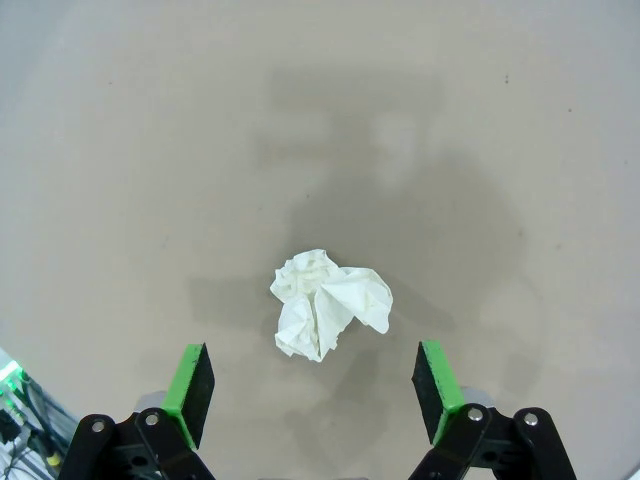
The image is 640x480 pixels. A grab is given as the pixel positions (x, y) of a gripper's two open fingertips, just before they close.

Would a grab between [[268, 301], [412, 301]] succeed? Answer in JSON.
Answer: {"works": true}

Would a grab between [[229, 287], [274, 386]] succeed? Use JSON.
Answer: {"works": false, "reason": "misses"}

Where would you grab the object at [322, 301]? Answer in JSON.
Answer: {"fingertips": [[304, 364], [369, 227]]}

